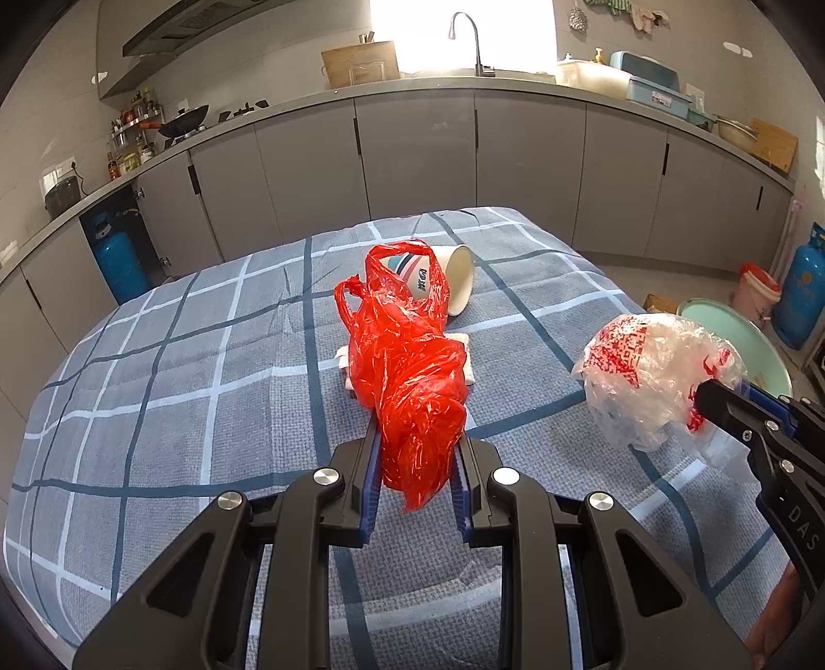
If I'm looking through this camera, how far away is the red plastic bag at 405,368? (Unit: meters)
About 0.114 meters from the camera.
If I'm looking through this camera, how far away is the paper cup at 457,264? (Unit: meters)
About 0.288 meters from the camera.
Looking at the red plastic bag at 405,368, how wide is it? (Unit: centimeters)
Roughly 4.5 centimeters.
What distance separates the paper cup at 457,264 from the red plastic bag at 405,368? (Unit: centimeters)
Somewhere around 19.6 centimeters.
